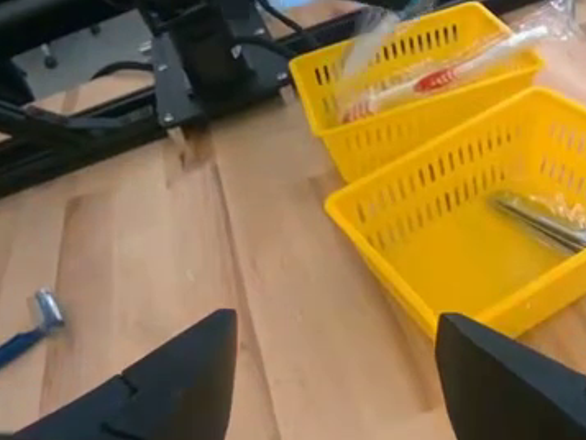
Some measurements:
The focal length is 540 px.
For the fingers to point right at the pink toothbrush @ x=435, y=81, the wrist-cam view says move up.
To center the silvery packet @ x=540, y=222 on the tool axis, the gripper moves 5.1 inches right and 1.7 inches down.
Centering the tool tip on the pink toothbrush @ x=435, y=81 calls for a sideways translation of 3.2 inches right.
